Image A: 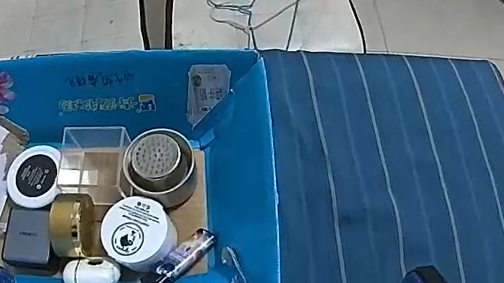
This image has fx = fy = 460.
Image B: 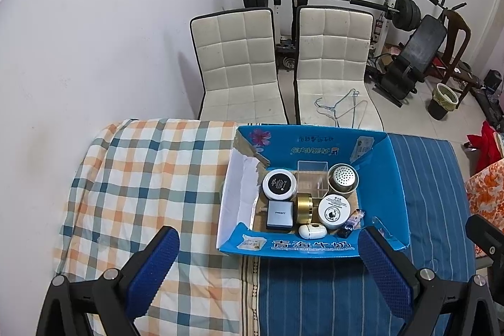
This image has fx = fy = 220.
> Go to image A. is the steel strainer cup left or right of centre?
left
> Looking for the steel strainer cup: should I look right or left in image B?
right
